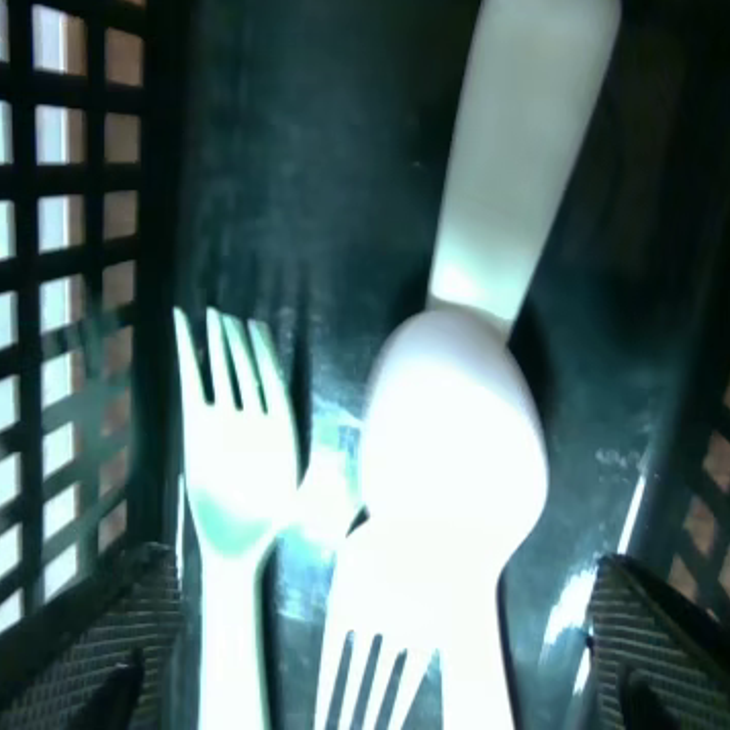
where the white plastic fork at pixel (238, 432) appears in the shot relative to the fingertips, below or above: above
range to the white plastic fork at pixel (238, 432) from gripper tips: 5 cm
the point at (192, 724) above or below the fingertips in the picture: below
